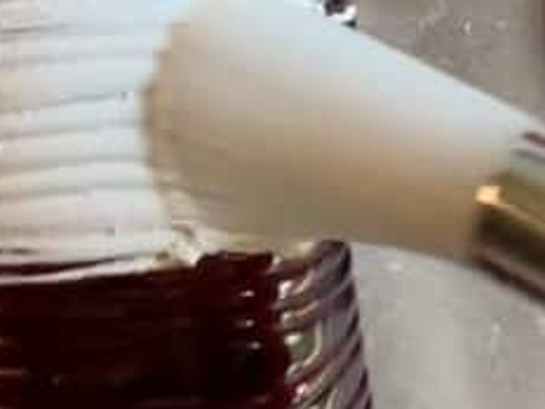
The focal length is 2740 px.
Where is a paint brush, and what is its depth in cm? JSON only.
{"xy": [461, 189], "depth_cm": 46.0}
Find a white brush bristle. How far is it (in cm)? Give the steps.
Position in the image: (318, 132)
Opposite edges: (153, 85), (487, 179)
Size in the image = √((487 − 153)² + (179 − 85)²) = 347 px
Actual size ≈ 6.1 cm
Distance = focal length × actual size / size in the image = 2740 × 6.1 / 347 = 48.2 cm
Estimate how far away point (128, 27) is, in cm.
49.2
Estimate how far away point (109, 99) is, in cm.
49.2
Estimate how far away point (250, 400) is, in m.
0.506
